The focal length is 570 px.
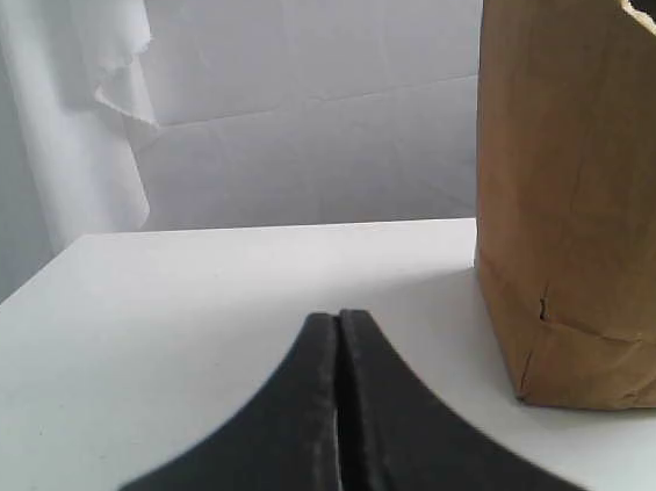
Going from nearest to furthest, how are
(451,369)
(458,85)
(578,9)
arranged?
(578,9)
(451,369)
(458,85)

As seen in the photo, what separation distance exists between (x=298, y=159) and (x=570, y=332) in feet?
1.873

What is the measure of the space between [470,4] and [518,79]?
46.2 cm

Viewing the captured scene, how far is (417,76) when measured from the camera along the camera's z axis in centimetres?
78.0

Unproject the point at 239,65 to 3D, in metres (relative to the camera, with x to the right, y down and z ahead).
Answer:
(-0.123, -0.251, 0.791)

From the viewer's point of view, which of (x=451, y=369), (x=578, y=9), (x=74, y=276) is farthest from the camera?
(x=74, y=276)

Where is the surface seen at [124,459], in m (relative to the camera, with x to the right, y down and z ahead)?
(-0.132, 0.139, 0.383)

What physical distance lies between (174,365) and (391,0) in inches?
21.22

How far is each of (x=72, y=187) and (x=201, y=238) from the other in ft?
0.870

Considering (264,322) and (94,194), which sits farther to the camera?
(94,194)

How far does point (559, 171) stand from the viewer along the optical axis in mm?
311

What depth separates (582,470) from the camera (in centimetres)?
33.7

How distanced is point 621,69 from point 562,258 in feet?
0.364

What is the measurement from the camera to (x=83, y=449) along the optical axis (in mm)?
394

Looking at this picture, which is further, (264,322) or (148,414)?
(264,322)

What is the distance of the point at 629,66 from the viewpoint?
0.262m

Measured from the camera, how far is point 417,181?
852 mm

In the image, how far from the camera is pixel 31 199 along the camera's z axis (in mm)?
847

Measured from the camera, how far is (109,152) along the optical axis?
2.736ft

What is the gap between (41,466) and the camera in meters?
0.385

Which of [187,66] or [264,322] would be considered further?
[187,66]

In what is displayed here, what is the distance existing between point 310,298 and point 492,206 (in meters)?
0.193

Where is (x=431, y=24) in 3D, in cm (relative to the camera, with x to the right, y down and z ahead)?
(13.7, -29.2, 74.8)
